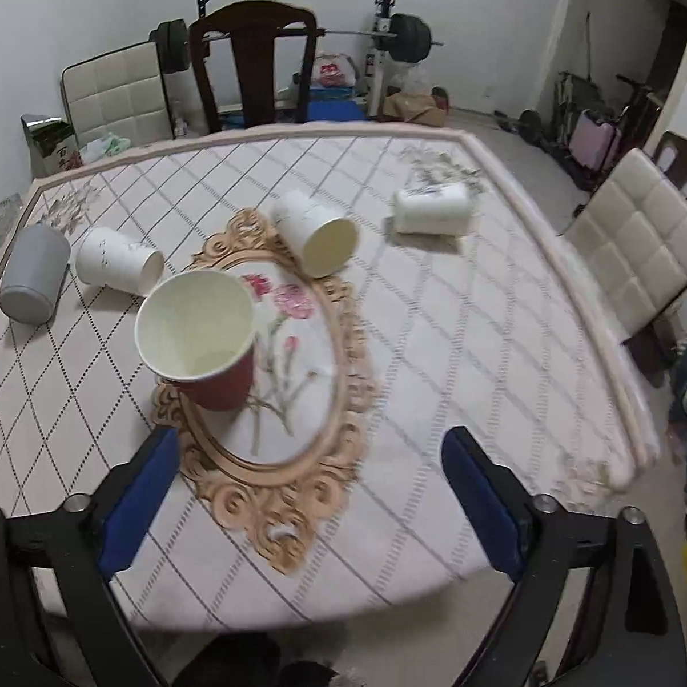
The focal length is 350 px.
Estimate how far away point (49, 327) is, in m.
0.346
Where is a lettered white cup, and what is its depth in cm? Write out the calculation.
Pixel: (317, 232)
Endpoints: (288, 247), (341, 211)
Size in pixels = √((341 − 288)² + (247 − 211)²) = 64 px
Actual size ≈ 6.6 cm
Depth = focal length × actual size / size in pixels = 350 × 6.6 / 64 = 36.1 cm
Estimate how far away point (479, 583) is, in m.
0.230
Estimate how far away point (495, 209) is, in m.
0.471
